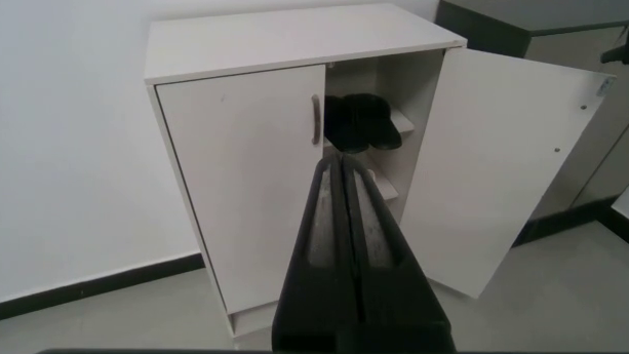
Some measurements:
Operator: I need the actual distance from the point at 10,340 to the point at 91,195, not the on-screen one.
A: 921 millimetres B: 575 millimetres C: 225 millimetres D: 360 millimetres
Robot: B
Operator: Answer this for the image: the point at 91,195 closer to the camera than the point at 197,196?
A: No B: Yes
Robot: A
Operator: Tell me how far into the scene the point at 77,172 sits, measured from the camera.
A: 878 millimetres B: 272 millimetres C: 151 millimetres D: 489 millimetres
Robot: A
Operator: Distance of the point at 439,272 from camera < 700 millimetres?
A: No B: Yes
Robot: A
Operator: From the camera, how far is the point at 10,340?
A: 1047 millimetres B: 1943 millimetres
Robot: A
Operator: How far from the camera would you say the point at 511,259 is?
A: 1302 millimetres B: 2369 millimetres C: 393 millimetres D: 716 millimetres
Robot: A
